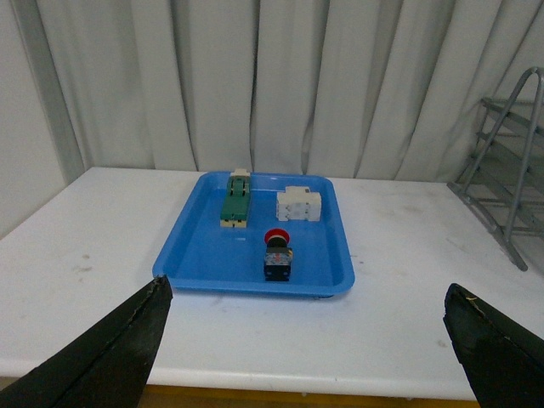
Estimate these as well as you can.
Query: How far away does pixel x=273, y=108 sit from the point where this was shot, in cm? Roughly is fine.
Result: approximately 65cm
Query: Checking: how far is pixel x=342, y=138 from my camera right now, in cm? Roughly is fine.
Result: approximately 68cm
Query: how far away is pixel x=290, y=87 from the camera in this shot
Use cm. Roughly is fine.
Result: approximately 62cm
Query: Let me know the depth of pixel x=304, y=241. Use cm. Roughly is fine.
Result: approximately 54cm
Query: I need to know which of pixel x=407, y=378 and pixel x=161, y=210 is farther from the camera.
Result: pixel x=161, y=210
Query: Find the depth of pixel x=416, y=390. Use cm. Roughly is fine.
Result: approximately 34cm
